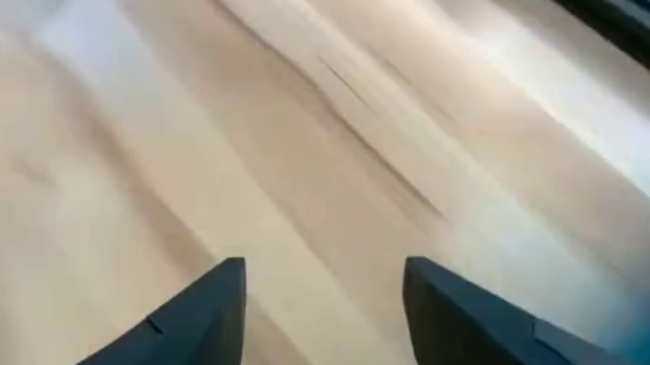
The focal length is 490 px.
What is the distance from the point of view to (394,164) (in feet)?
0.793

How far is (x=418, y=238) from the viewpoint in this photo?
0.743ft

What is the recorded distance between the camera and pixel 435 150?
24.3cm

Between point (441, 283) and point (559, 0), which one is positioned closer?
point (441, 283)

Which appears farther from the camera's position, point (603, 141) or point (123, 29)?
point (123, 29)

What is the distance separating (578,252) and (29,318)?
0.252m

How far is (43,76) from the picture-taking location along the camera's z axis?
281 millimetres

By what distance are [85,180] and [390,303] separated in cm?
16.6

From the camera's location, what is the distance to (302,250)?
0.228 m

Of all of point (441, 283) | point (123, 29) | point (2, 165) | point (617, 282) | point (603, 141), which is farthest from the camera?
point (123, 29)

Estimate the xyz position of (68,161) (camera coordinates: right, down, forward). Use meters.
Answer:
(-0.138, -0.011, 0.257)

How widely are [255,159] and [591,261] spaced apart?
0.158m

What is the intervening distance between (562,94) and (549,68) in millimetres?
16

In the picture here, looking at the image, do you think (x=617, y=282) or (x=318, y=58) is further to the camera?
(x=318, y=58)

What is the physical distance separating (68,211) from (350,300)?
150mm

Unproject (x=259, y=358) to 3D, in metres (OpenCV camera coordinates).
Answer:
(-0.028, 0.076, 0.210)

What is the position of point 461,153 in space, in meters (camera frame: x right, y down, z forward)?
(0.064, -0.013, 0.241)

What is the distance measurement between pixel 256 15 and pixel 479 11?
4.81 inches

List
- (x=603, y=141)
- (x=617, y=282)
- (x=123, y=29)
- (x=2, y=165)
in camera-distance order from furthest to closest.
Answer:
(x=123, y=29) → (x=2, y=165) → (x=603, y=141) → (x=617, y=282)

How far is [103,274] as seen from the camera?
0.754 feet

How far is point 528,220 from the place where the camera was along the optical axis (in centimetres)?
22.6

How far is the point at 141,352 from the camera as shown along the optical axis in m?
0.062

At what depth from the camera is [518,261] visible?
0.719 feet
